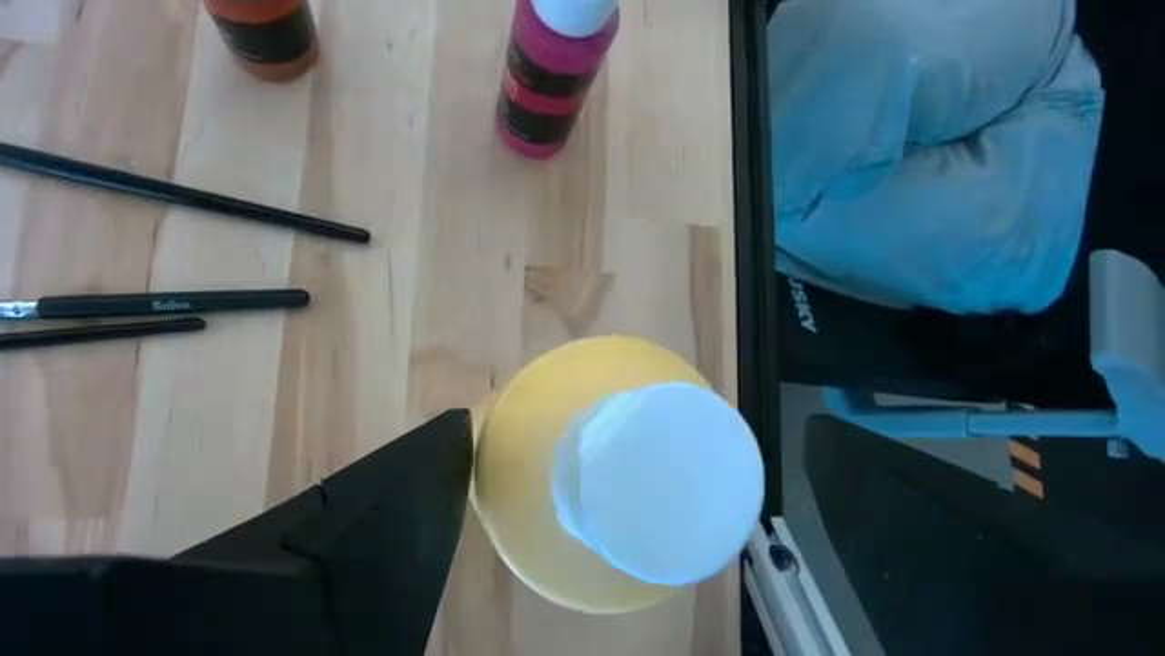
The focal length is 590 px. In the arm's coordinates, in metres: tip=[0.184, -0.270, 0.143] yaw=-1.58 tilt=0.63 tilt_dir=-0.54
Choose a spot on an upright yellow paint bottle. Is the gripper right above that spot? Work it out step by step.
Upright yellow paint bottle: at (610, 478)
Spot straight below the gripper: (642, 436)
Error right in the image ≈ -0.020 m
Error up in the image ≈ -0.006 m
Image right, in the arm's axes = (cos(yaw), sin(yaw)) = (cos(-1.58), sin(-1.58)) = (-0.009, -1.000)
Image up, in the arm's axes = (-sin(yaw), cos(yaw)) = (1.000, -0.009)
Move = error right * image right + error up * image up = -0.020 * (-0.009, -1.000) + (-0.006) * (1.000, -0.009) = (-0.006, 0.020) m
Target = tip + move = (0.184, -0.270) + (-0.006, 0.020) = (0.178, -0.250) m
Distance to move = sqrt((-0.006)^2 + 0.020^2) = 0.021 m
Lined up (within 0.02 m)? 0.021 >= 0.02, so no
